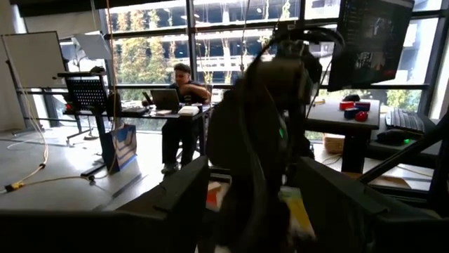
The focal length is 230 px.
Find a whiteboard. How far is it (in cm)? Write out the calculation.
Pixel: (33, 49)
Endpoints: (32, 33), (36, 87)
Apparent size = sqrt((36 - 32)^2 + (87 - 33)^2) = 54 px
Actual size: about 81.6 cm
Depth = focal length * actual size / apparent size = 230 * 81.6 / 54 = 347.6 cm
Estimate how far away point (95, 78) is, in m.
2.136
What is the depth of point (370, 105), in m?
1.059
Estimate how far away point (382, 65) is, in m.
1.053
